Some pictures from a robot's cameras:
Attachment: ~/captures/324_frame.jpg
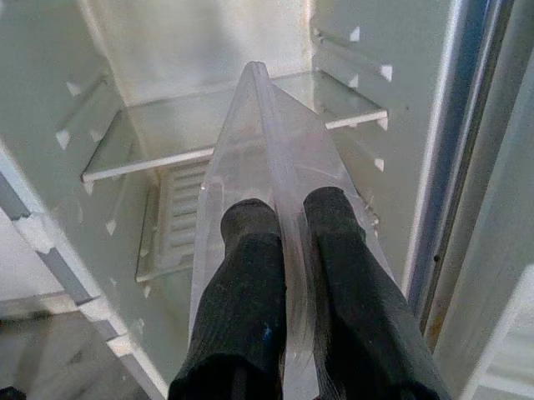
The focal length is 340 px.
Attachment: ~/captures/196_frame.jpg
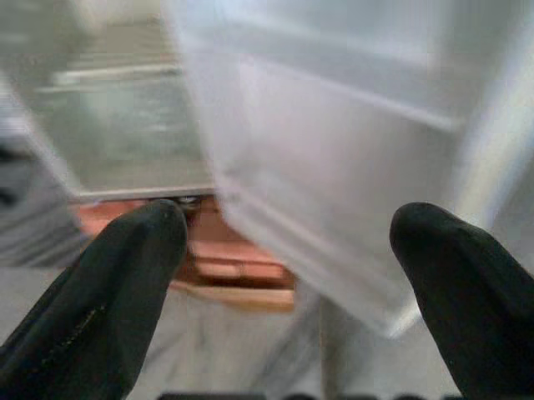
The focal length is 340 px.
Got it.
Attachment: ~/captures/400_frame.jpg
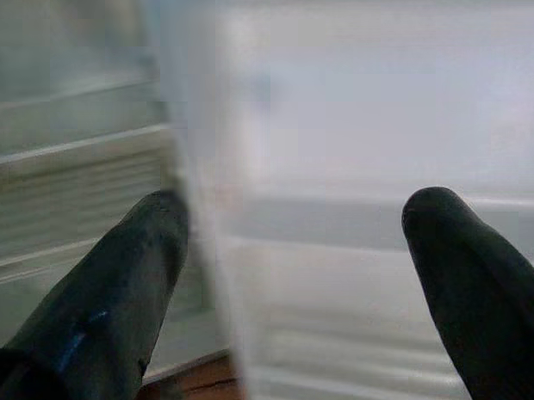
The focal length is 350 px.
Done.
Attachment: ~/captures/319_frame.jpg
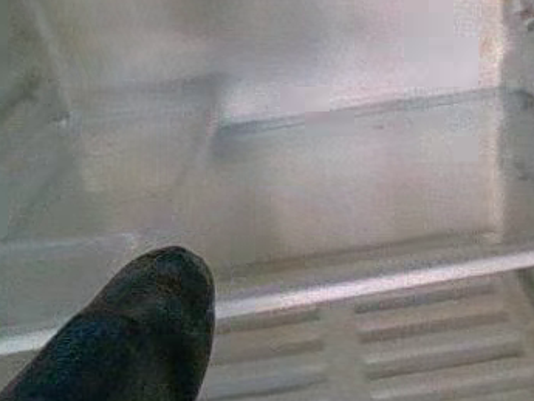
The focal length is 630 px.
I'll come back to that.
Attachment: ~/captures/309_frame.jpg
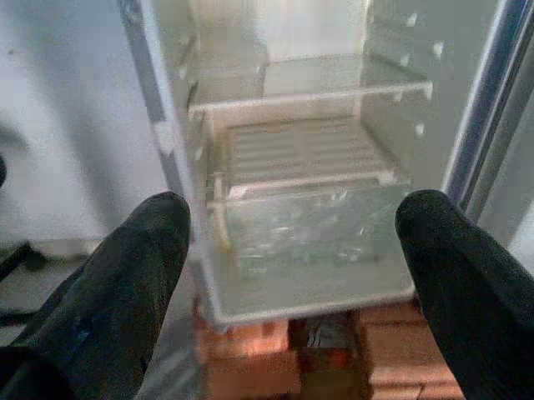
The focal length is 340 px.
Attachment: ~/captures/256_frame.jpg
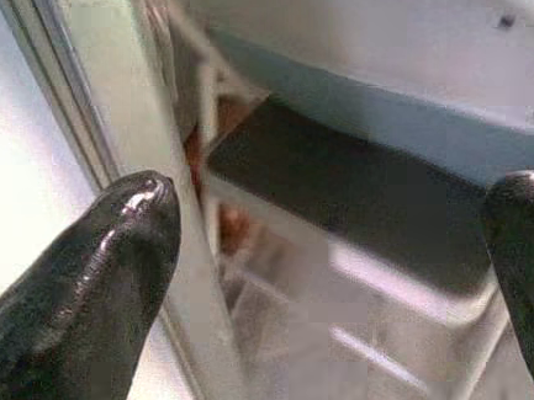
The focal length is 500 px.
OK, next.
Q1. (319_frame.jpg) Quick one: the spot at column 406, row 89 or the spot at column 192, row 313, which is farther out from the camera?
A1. spot at column 406, row 89

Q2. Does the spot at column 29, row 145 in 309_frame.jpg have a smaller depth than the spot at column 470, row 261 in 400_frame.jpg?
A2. no

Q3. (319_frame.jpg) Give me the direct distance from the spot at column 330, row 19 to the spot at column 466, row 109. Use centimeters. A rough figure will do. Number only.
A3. 13

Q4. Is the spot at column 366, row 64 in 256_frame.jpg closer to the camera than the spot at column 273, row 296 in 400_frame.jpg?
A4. yes

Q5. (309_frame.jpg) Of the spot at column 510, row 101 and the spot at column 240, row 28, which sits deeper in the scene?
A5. spot at column 240, row 28

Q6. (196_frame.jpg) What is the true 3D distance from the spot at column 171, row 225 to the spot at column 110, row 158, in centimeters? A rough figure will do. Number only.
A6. 85

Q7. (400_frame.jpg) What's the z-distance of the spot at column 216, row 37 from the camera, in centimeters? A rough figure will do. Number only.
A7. 23

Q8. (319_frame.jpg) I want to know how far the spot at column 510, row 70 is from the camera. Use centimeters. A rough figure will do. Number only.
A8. 45

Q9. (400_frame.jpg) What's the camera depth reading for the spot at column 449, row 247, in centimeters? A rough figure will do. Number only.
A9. 8

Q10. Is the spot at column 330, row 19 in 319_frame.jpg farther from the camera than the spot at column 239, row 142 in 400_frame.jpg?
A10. yes

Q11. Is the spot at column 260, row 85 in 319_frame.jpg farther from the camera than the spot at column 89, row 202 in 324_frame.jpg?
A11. yes

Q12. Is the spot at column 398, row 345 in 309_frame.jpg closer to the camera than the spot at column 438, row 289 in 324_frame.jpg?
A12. no

